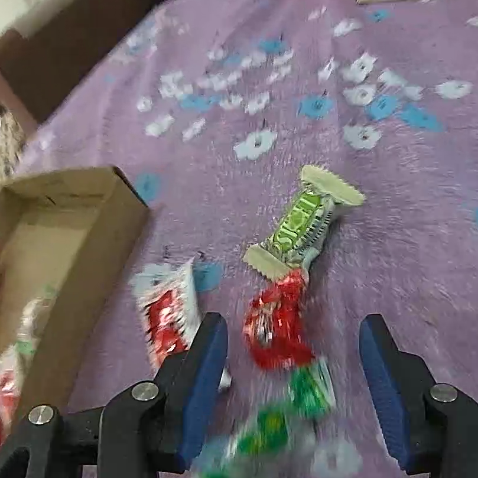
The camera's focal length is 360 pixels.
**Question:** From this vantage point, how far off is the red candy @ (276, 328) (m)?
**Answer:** The distance between the lens and the red candy @ (276, 328) is 0.13 meters.

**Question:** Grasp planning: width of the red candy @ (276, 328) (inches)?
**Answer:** The width of the red candy @ (276, 328) is 1 inch.

